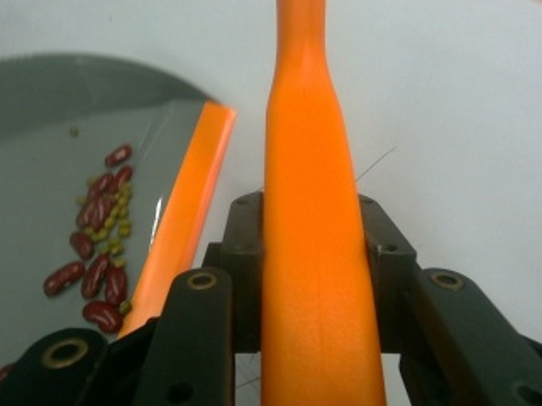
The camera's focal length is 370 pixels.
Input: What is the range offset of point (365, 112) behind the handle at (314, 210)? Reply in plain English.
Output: Around 11.1 cm deeper.
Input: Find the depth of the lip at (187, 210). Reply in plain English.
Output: Somewhere near 16.1 cm.
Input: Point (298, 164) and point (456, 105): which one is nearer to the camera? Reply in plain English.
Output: Point (298, 164) is closer.
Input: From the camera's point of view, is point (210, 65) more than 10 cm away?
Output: yes
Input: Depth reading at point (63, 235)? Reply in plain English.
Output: Somewhere near 16.1 cm.
